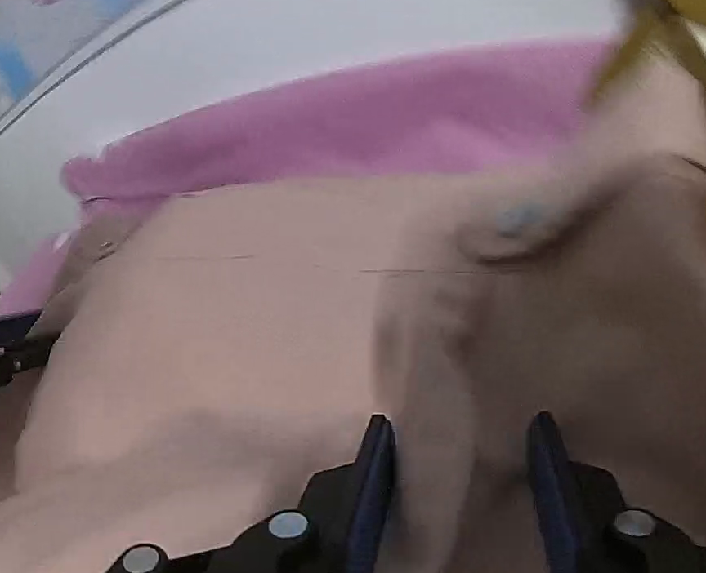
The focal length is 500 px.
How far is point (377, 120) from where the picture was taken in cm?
31.7

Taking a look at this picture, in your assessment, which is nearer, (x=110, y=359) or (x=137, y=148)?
(x=110, y=359)

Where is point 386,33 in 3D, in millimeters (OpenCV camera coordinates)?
(14, -159, 289)

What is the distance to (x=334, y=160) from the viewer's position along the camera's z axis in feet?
1.138

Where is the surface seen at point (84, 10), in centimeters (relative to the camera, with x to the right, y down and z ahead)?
(-25.0, -23.9, 34.9)

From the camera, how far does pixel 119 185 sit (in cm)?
47.6

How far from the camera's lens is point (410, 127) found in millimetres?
310

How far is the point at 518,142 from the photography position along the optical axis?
0.281m

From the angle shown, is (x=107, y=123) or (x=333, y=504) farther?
(x=107, y=123)

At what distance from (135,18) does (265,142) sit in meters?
0.161

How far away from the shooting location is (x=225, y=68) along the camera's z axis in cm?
35.2

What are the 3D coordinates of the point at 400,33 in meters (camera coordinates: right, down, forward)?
(0.023, -0.158, 0.285)

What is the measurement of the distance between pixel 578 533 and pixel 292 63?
337 mm

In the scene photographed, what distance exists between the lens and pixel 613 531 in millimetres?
62

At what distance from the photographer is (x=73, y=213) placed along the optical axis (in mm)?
597

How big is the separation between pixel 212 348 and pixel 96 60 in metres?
0.376

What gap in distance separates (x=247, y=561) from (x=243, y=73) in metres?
0.353

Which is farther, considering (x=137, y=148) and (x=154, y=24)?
(x=137, y=148)

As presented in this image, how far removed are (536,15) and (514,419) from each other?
0.784 feet

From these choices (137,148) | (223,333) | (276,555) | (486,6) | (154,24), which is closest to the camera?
(276,555)

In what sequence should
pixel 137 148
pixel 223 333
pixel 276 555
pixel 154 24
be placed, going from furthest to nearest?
pixel 137 148
pixel 154 24
pixel 223 333
pixel 276 555

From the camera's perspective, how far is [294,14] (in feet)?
0.988

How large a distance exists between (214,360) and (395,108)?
0.211 metres
